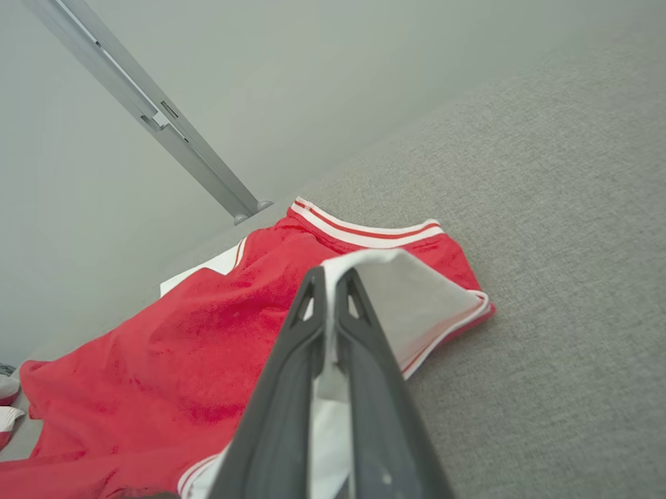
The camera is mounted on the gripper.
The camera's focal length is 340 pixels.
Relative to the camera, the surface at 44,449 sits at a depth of 11.6 inches.
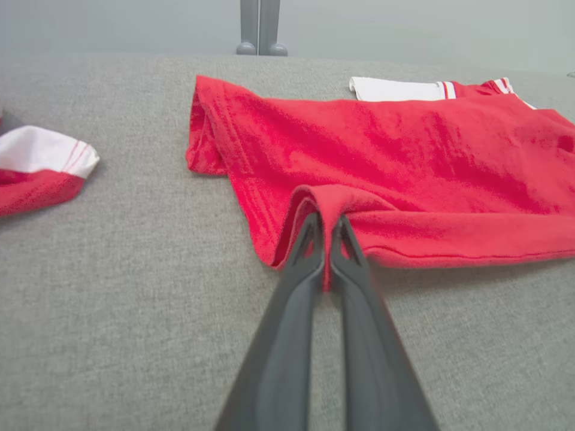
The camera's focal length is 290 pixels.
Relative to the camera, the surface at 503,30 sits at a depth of 25.3 inches.
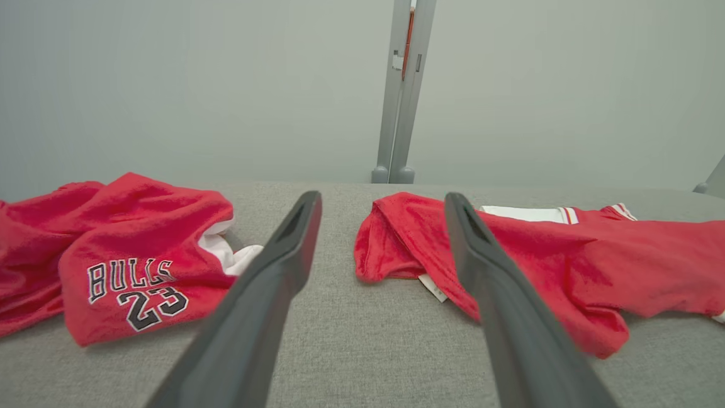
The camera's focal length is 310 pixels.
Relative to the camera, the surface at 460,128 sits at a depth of 27.3 inches.
